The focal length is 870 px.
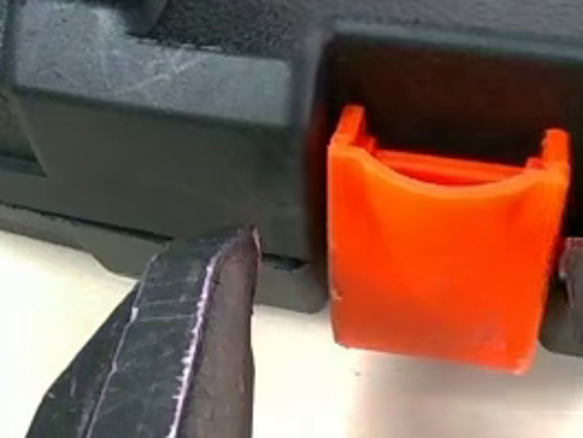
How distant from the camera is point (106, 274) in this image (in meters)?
0.162

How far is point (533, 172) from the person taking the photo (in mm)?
99

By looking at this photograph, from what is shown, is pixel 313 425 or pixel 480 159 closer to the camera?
pixel 480 159

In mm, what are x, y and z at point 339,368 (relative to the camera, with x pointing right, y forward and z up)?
(8, 147, -25)

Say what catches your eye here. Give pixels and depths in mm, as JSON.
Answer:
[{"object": "orange latch", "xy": [445, 247], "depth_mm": 106}]

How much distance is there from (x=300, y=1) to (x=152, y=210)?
37 millimetres

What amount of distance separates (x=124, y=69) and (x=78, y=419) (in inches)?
2.14

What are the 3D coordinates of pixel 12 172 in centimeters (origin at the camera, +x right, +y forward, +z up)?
(-4.1, 13.0, 0.7)

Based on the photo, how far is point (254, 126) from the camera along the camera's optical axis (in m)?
0.105

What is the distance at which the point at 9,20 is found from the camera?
114mm

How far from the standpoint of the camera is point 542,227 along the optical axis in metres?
0.101

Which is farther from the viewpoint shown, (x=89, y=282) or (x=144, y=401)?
(x=89, y=282)

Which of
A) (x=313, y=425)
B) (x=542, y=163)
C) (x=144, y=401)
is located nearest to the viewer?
(x=144, y=401)

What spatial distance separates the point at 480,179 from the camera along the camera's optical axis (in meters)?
0.105

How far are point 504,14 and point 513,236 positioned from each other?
0.028 m

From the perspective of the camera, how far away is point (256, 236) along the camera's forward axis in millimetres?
116

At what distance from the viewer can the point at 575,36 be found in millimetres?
103

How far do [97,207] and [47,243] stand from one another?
0.039 m
